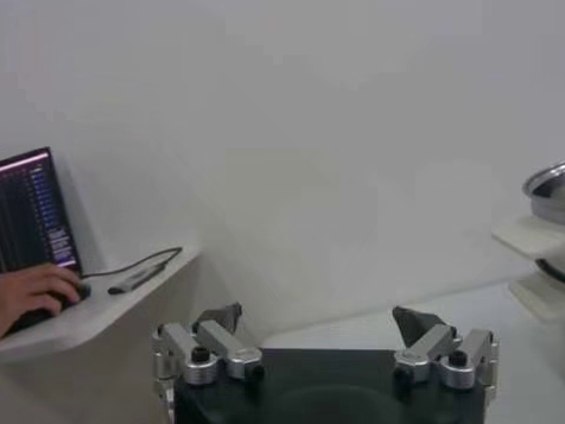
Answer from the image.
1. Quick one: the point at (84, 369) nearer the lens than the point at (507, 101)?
No.
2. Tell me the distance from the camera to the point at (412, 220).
0.673 m.
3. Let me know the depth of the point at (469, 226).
0.657 m.
